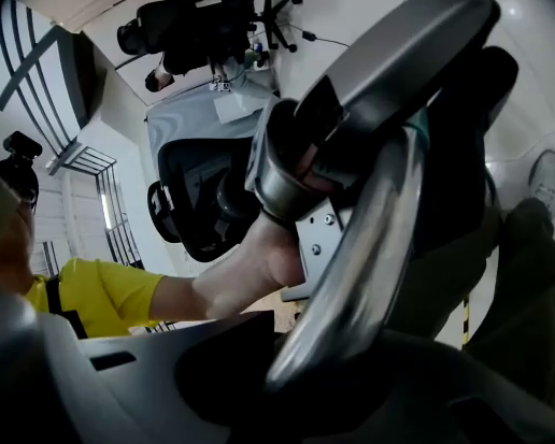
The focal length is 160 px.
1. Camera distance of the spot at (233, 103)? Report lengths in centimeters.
Approximately 182.8cm.
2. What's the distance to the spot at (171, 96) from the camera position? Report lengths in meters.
Approximately 1.918m.
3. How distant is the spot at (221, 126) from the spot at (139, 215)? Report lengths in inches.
Approximately 89.0in.
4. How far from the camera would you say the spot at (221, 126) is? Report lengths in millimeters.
Approximately 1956mm.
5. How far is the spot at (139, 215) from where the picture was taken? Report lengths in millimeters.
Approximately 2587mm.
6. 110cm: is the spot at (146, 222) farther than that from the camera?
Yes.
